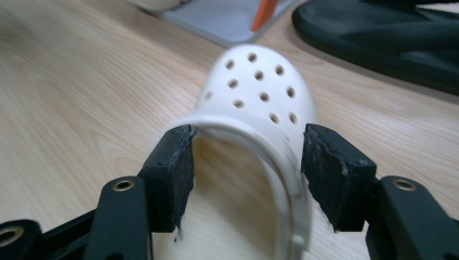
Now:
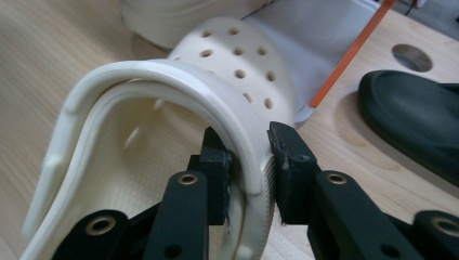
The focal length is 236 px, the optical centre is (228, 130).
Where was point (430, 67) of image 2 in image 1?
out of view
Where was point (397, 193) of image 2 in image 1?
[316, 76]
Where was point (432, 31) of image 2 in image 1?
out of view
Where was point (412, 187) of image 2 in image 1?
[330, 72]
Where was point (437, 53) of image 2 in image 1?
out of view
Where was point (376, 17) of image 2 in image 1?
out of view
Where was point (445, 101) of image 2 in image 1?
[359, 9]
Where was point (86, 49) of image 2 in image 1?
[105, 23]
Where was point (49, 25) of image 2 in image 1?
[83, 13]
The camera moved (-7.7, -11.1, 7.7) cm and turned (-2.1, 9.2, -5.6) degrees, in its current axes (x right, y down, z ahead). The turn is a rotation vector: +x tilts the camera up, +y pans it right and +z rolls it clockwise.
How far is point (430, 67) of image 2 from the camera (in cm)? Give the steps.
Match in image 1: out of view, so can't triangulate
Depth by eye ≈ 28.5 cm
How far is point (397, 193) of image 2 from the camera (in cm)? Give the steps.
Match in image 1: (316, 76)
Lens distortion: small
Corrected for the turn = (316, 76) rotated by (2.1, -9.2, 5.6) degrees = (281, 76)
Parallax in y = 76 - 193 = -117 px
Pixels from centre = 76 - 130 = -54 px
Depth = (focal length · move down - pixels from centre · move ahead) / parallax = (236 · (-11.1) - (-54) · 7.7) / (-117) = (-2619.6 - (-415.8)) / (-117) = -2203.8 / (-117) = 18.8 cm
